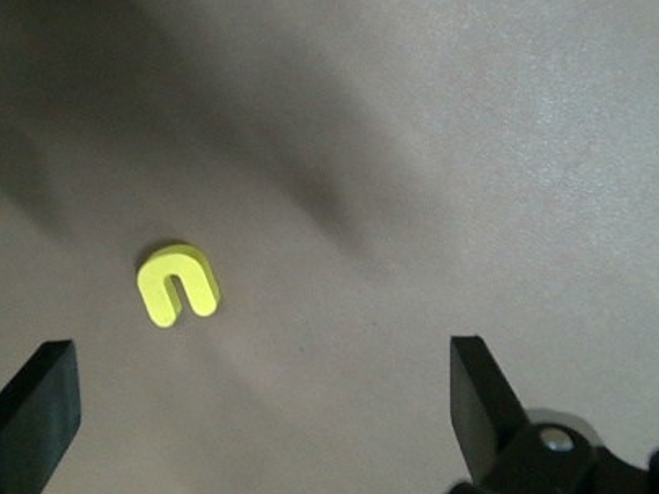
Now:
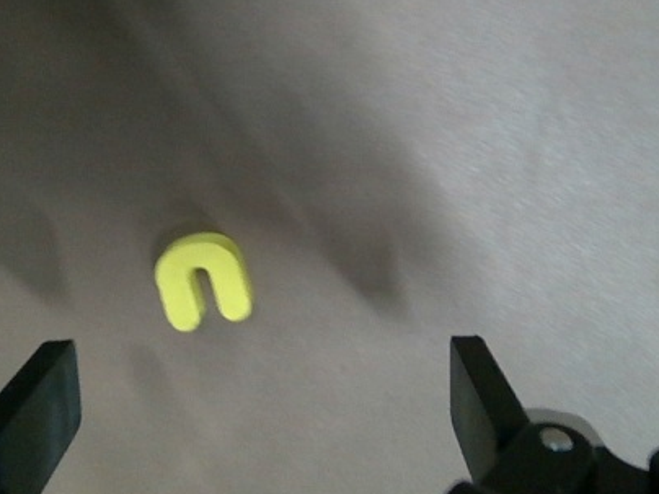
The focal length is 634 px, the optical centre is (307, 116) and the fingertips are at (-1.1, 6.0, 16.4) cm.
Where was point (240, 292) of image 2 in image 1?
[208, 293]
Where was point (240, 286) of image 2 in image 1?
[208, 288]
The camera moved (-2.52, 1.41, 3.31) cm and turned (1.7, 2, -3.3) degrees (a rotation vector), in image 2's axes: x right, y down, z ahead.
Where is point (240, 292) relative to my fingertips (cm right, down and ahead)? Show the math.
Match in image 1: (208, 293)
Lens distortion: small
With the camera's turn undone = (208, 293) rotated by (-1.7, -2, 3.3) degrees = (173, 308)
Disparity in x = 173 - 240 = -67 px
Pixels from centre = 173 - 307 = -134 px
Depth = (focal length * move right - pixels from centre * move ahead) / disparity = (634 * (-2.52) - (-134) * 3.31) / (-67) = (-1597.68 - (-443.54)) / (-67) = -1154.14 / (-67) = 17.2 cm
Right of the camera = (x - centre x) * depth / focal length = (240 - 307) * 17.2 / 634 = -1.8 cm
Down from the camera = (y - centre y) * depth / focal length = (292 - 116) * 17.2 / 634 = 4.8 cm
From the fingertips = (right, down, depth) - fingertips = (-1.8, 4.8, 17.2) - (-1.1, 6.0, 16.4) = (-0.7, -1.2, 0.8) cm
Between the fingers? maybe
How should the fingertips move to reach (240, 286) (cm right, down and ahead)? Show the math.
Match in image 1: (208, 288)
Lens distortion: small
With the camera's turn undone = (208, 288) rotated by (-1.7, -2, 3.3) degrees = (174, 303)
Disparity in x = 174 - 240 = -66 px
Pixels from centre = 174 - 307 = -133 px
Depth = (focal length * move right - pixels from centre * move ahead) / disparity = (634 * (-2.52) - (-133) * 3.31) / (-66) = (-1597.68 - (-440.23)) / (-66) = -1157.45 / (-66) = 17.5 cm
Right of the camera = (x - centre x) * depth / focal length = (240 - 307) * 17.5 / 634 = -1.8 cm
Down from the camera = (y - centre y) * depth / focal length = (286 - 116) * 17.5 / 634 = 4.7 cm
From the fingertips = (right, down, depth) - fingertips = (-1.8, 4.7, 17.5) - (-1.1, 6.0, 16.4) = (-0.7, -1.3, 1.1) cm
Between the fingers? maybe
